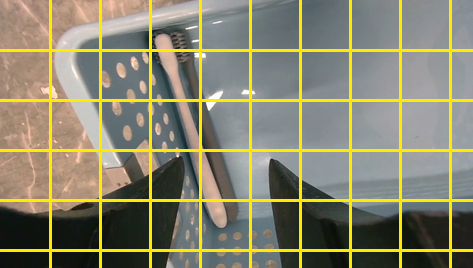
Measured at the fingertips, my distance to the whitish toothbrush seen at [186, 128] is 0.051 m.
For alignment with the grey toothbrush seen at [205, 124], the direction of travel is left.
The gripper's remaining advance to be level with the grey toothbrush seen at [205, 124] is 0.048 m.
